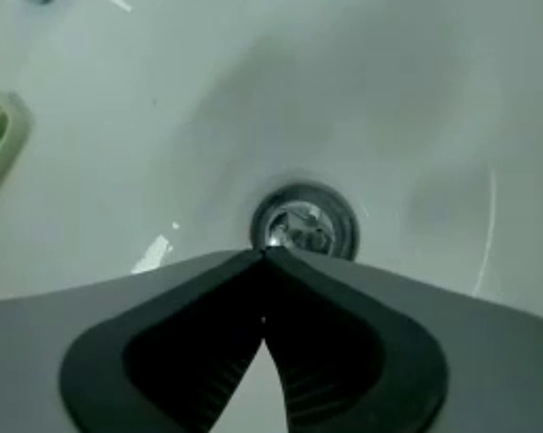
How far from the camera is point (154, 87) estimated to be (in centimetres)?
24.5

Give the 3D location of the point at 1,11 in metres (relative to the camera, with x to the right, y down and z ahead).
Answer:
(-0.340, -0.216, 0.261)

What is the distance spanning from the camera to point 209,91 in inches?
9.44

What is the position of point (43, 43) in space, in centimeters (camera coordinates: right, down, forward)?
(-24.6, -16.2, 25.6)

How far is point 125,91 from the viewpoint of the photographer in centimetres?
24.9

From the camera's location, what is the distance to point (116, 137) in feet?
0.833

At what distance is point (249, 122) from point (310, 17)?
0.331 ft

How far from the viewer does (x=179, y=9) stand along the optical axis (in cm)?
23.4

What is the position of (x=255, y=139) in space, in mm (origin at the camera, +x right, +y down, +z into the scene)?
(-12, -58, 240)

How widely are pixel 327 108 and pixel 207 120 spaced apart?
9.6cm

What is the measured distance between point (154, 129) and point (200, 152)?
0.151ft

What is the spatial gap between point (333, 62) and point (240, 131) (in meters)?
0.092

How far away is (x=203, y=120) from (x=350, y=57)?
0.129 m

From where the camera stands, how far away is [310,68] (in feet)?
0.750

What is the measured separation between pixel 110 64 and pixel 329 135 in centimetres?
20.8

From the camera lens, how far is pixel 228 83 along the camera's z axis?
0.778 ft

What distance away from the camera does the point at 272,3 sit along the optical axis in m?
0.219

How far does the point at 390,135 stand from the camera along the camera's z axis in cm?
23.0
